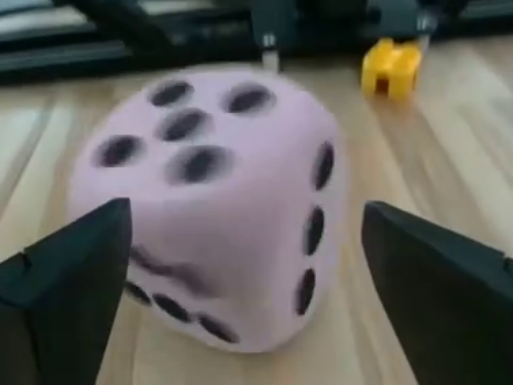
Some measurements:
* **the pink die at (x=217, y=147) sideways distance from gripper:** Left by 0.008 m
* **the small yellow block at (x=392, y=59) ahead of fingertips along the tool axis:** 0.187 m
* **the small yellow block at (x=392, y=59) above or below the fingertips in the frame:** Above
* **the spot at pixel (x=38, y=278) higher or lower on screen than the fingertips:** Lower
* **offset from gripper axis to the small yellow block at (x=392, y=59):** Right by 0.106 m / up by 0.006 m
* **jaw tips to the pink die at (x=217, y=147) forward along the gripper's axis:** 0.024 m
